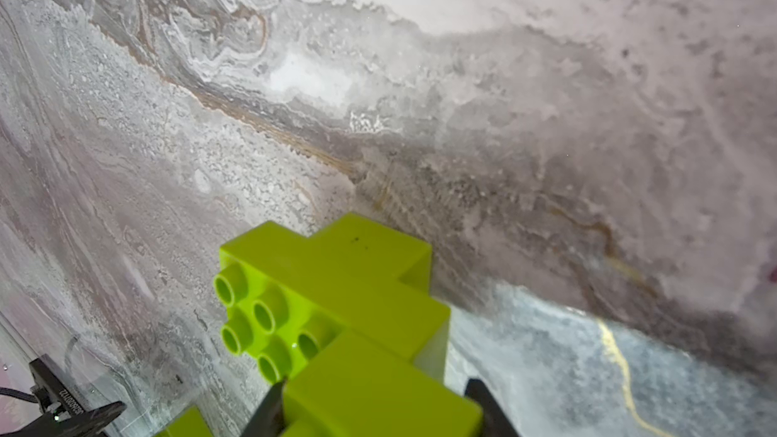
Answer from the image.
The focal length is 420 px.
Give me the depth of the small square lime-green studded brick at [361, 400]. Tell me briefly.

The camera is 7.7 centimetres from the small square lime-green studded brick at [361, 400].

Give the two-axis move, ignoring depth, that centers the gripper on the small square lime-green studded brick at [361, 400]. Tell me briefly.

Go 0.3 centimetres left and 1.7 centimetres up.

